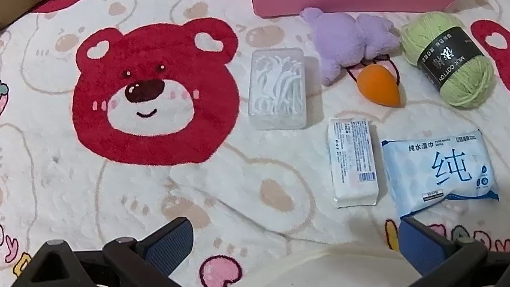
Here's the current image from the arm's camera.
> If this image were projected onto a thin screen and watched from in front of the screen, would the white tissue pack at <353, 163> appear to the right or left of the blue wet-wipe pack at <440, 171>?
left
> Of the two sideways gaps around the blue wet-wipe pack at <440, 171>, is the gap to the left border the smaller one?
no
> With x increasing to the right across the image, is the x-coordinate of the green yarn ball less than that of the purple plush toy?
no
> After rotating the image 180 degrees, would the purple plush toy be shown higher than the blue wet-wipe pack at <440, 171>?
no
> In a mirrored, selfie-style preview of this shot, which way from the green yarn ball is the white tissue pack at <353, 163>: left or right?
right
